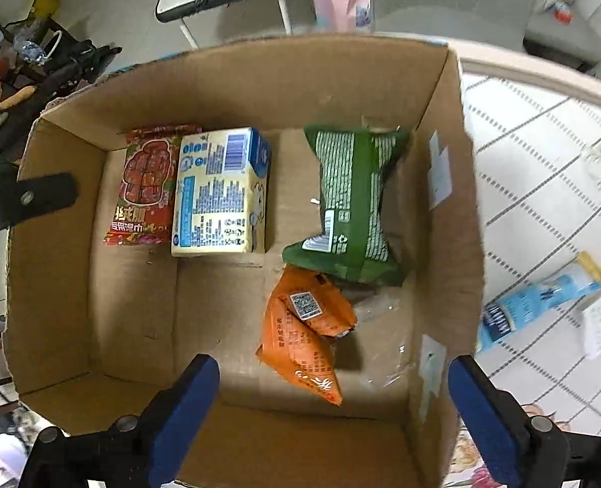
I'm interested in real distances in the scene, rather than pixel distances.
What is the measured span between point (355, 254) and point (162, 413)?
143 millimetres

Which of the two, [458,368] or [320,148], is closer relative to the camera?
[458,368]

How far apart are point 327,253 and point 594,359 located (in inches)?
11.34

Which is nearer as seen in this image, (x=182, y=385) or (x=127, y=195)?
(x=182, y=385)

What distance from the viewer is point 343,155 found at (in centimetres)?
19.7

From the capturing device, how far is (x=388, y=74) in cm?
16.4

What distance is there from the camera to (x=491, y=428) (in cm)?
6.3

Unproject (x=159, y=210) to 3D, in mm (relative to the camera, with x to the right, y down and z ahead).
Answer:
(-115, -29, 236)

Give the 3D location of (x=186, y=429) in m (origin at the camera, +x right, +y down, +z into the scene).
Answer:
(-0.037, 0.055, 0.079)

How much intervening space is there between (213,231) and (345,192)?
3.64 inches

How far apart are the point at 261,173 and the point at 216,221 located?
0.170ft

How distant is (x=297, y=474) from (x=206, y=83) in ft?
0.82

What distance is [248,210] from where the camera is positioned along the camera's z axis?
21.1 centimetres

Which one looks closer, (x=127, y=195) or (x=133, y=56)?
(x=127, y=195)

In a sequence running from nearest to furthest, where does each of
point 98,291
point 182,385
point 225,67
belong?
point 182,385 < point 225,67 < point 98,291

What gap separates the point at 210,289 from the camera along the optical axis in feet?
0.82

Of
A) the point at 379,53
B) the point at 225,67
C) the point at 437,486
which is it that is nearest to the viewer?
the point at 437,486

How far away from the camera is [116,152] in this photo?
0.930ft

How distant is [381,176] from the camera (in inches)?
7.63

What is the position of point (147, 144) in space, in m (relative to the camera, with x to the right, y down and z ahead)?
(-0.135, -0.089, 0.242)

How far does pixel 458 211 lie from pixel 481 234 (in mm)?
25

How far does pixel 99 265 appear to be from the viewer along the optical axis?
0.28 meters

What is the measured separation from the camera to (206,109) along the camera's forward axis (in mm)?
219
